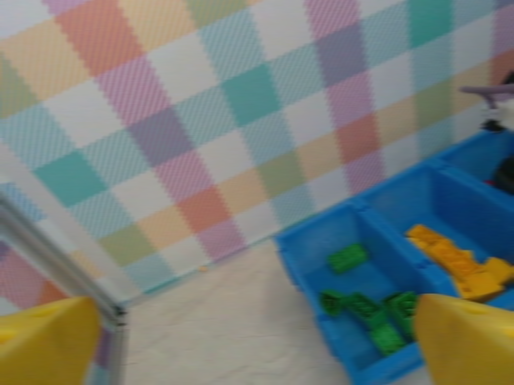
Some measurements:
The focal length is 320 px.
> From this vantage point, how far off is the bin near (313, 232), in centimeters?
52.9
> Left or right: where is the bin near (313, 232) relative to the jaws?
right
